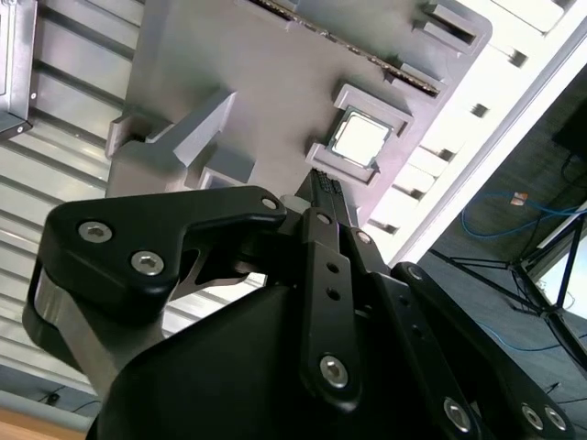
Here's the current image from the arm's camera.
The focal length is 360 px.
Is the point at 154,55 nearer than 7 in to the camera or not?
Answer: nope
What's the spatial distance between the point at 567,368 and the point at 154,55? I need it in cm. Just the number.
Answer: 211.4
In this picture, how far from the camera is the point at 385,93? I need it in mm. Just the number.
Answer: 258
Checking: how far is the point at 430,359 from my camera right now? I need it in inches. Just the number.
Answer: 3.0
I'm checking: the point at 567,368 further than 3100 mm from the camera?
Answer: nope
